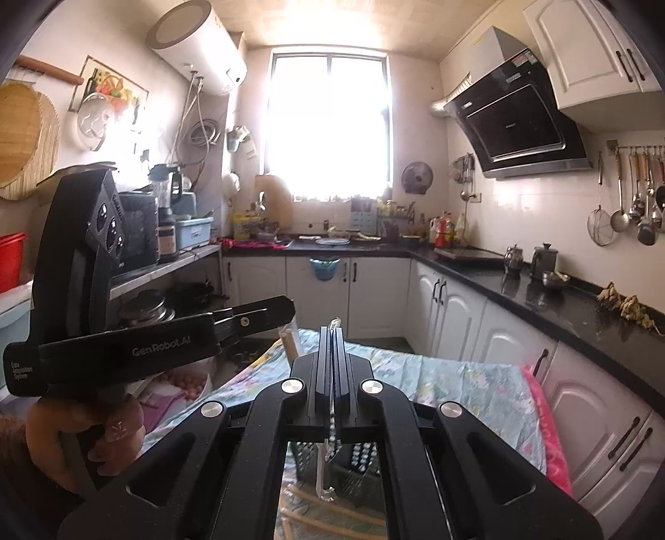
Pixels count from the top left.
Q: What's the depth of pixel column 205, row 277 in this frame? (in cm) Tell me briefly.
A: Relative to the camera, pixel column 205, row 277 sits at a depth of 158.6 centimetres.
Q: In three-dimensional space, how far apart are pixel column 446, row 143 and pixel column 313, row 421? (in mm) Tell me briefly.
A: Between pixel column 446, row 143 and pixel column 313, row 421, the distance is 2511 millimetres.
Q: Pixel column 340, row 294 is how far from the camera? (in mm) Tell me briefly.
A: Relative to the camera, pixel column 340, row 294 sits at a depth of 1660 millimetres.
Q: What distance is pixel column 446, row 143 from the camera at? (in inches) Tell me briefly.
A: Pixel column 446, row 143 sits 77.4 inches from the camera.
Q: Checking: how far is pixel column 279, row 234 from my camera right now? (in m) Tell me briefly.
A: The z-distance from the camera to pixel column 279, row 234 is 2.001 metres.
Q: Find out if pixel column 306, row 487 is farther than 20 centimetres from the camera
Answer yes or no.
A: Yes.
